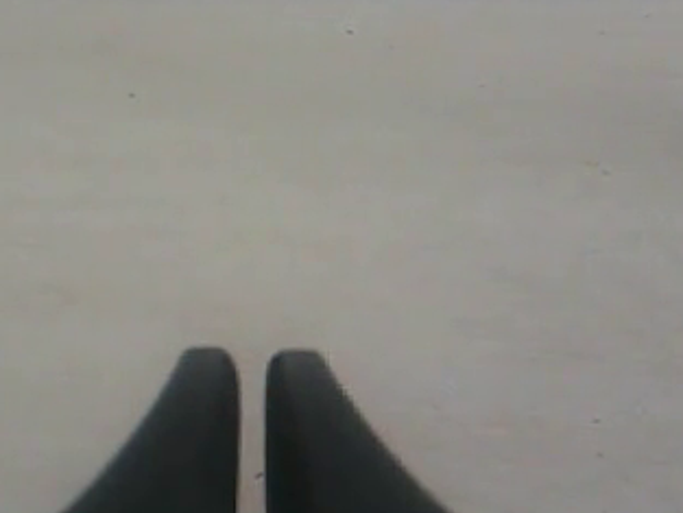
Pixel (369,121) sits 53.9 cm from the camera.
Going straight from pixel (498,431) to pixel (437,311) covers 6.3 cm.
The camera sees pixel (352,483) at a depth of 8.8 cm.
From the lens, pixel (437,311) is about 42.3 cm away.
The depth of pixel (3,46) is 57.8 cm.
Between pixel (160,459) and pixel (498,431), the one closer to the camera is pixel (160,459).
